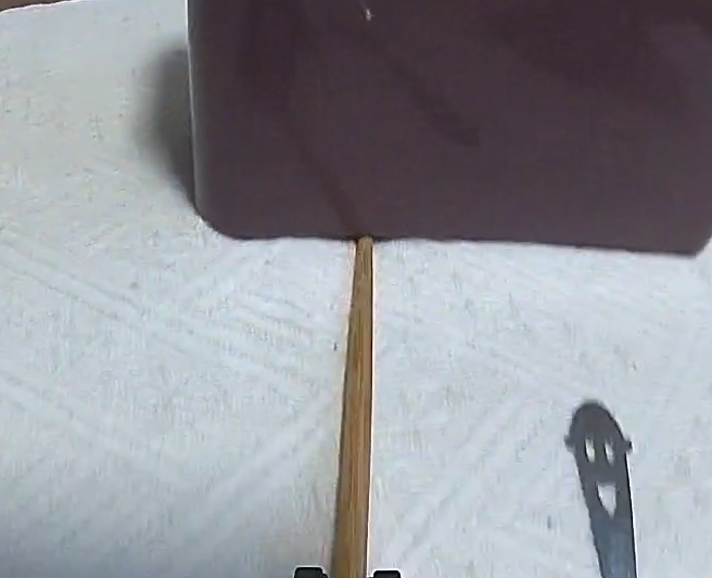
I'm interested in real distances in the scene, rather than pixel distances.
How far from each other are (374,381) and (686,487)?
0.085 m

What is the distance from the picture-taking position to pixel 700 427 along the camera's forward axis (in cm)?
16.5

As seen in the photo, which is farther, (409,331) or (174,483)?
(409,331)

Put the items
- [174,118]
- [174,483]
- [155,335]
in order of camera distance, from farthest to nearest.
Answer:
[174,118], [155,335], [174,483]

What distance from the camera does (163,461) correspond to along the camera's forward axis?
0.444ft

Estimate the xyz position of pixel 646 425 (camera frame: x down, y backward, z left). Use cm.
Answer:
(3.4, -16.2, -7.7)

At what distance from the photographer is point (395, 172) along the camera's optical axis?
0.176m

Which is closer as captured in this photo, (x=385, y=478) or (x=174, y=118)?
(x=385, y=478)

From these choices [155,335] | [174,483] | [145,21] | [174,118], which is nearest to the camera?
[174,483]

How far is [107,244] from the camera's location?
177 mm

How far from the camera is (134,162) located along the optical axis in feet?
0.669

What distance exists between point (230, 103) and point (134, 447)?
0.083 metres

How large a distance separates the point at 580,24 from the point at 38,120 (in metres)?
0.178

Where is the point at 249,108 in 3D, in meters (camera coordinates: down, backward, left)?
(-0.044, -0.155, 0.025)

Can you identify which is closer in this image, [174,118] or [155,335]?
[155,335]

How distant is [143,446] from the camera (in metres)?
0.137

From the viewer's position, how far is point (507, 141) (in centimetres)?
17.2

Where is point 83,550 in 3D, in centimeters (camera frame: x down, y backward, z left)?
(5.1, -11.8, 5.5)

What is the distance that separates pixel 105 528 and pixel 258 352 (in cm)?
5.6

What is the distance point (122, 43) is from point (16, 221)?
11.9cm

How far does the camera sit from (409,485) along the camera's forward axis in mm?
140

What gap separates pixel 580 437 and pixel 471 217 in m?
0.070

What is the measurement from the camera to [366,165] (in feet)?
0.566
